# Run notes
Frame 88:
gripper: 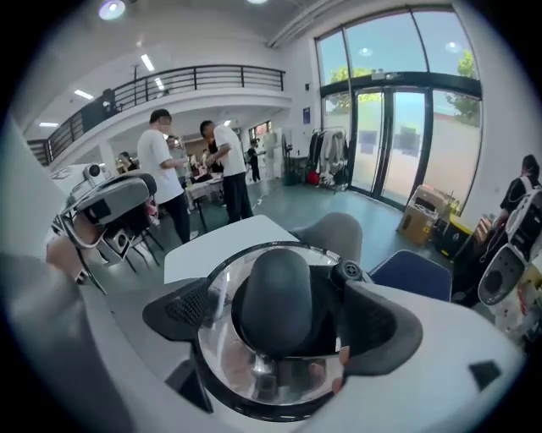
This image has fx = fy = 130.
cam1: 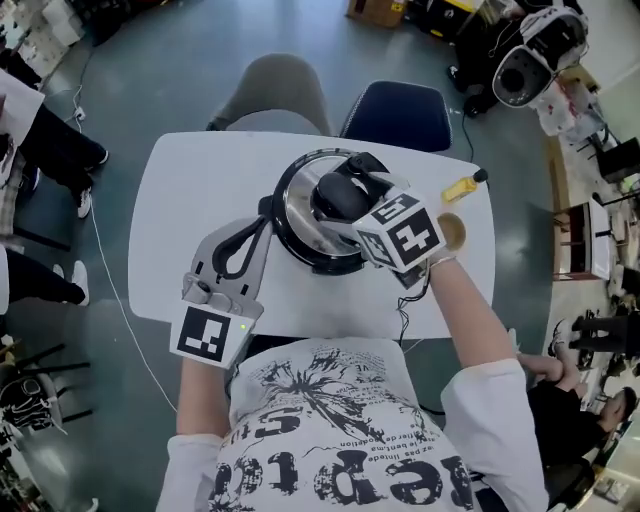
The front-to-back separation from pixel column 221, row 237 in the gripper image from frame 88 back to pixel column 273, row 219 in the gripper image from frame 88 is 5.6 feet.
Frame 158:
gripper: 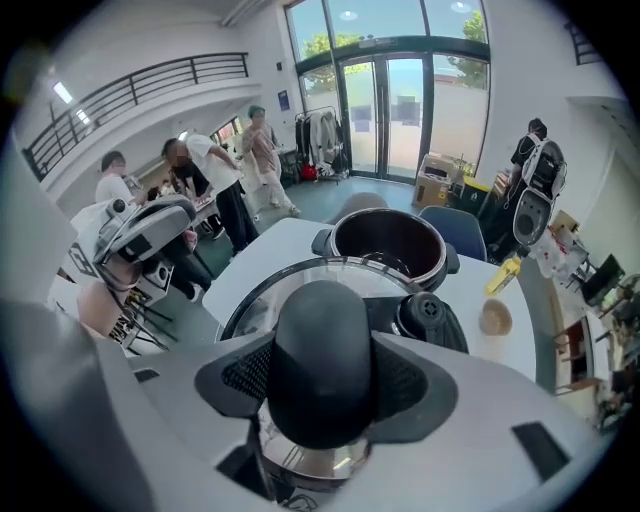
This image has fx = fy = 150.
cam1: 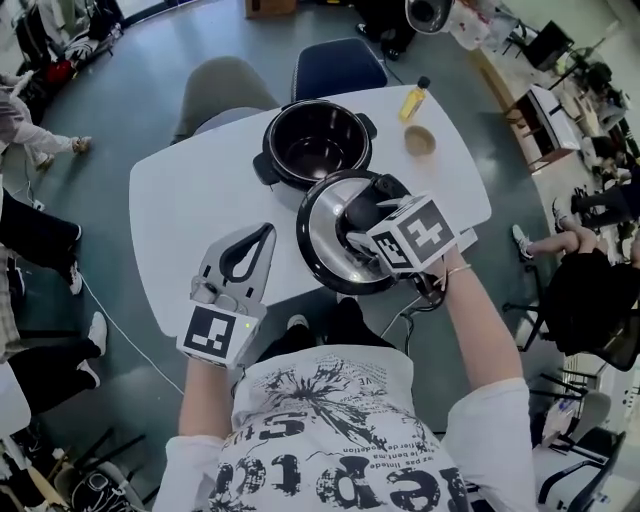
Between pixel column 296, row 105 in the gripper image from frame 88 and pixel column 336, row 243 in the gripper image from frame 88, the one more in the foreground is pixel column 336, row 243 in the gripper image from frame 88.
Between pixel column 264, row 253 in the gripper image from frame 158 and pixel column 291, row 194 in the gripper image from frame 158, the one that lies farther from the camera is pixel column 291, row 194 in the gripper image from frame 158.
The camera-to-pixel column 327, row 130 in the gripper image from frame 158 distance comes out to 8.3 feet.
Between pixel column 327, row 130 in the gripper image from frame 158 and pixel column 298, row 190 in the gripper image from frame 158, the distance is 4.9 feet.
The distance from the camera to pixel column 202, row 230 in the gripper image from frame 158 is 8.6 feet.
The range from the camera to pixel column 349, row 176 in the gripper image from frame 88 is 10.3 feet.
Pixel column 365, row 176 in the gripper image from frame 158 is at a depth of 11.2 feet.
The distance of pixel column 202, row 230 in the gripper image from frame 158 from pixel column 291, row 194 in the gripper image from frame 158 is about 6.9 feet.
